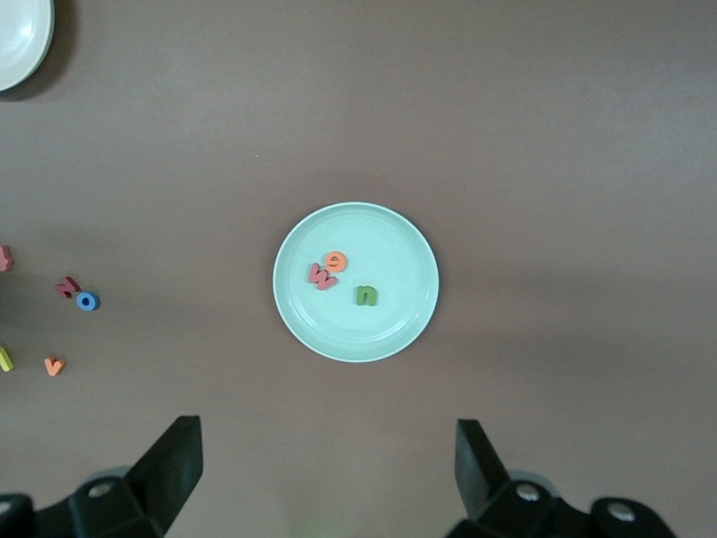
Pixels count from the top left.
Query: What distance separates the green plate @ (403, 318) from the camera?
Result: 0.545 meters.
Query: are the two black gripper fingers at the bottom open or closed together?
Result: they're open, with a wide gap between them.
Query: Can you tell me whether the spot at (99, 492) or the spot at (441, 45) is closer to the camera?
Result: The spot at (99, 492).
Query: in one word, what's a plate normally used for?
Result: eating
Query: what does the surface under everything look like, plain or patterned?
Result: plain and smooth, greyish brown
